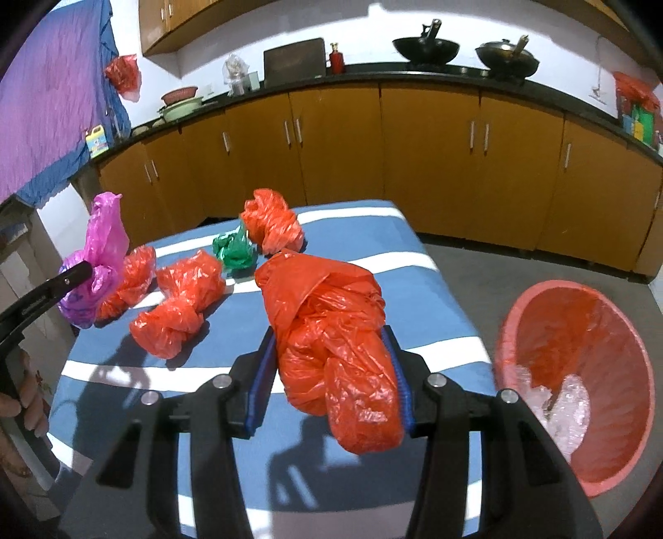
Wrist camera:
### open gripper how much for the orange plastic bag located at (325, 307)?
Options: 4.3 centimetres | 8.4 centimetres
4.3 centimetres

